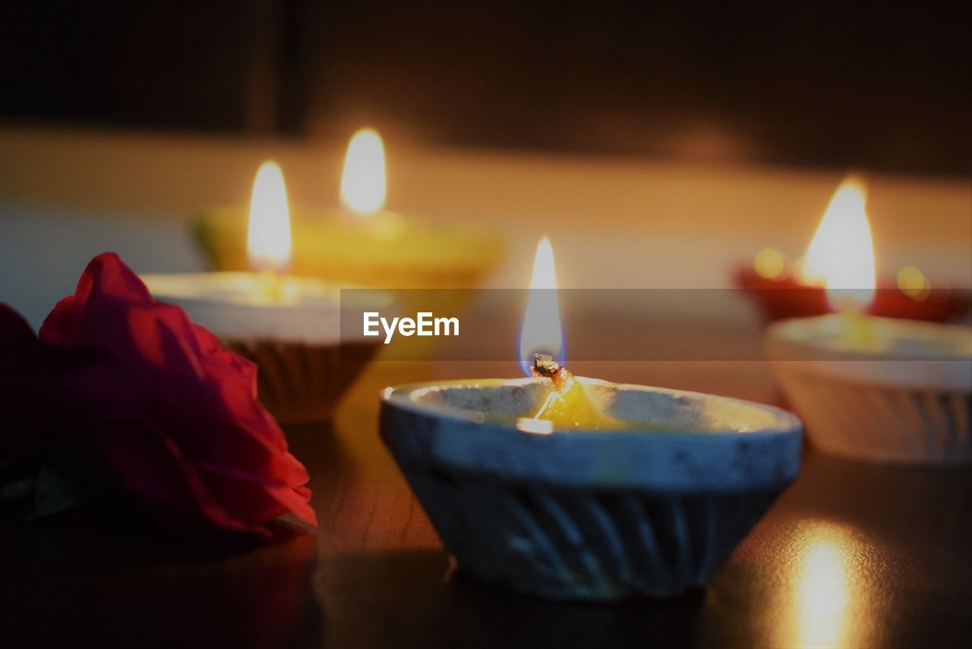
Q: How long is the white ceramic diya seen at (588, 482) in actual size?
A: It's about 63 mm long.
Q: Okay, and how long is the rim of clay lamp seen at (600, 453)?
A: Maybe 68 mm.
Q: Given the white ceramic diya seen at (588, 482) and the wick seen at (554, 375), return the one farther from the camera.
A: I think the wick.
